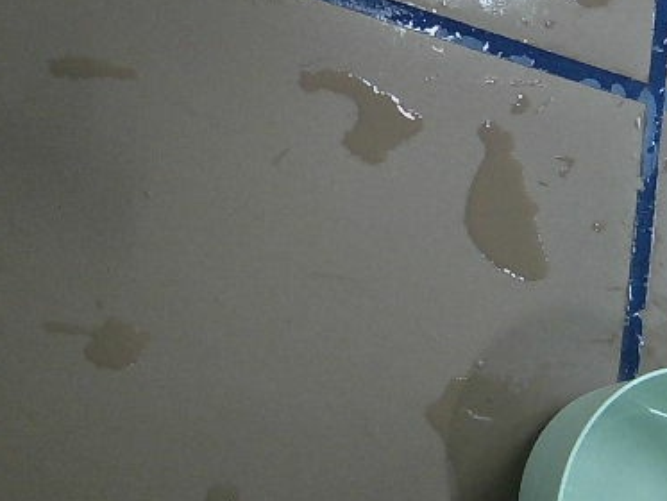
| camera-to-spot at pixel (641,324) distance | 36 cm |
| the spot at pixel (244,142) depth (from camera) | 31 cm |
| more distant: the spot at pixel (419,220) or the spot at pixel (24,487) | The spot at pixel (419,220) |
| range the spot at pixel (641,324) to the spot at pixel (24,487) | 25 cm |
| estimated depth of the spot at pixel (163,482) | 30 cm |
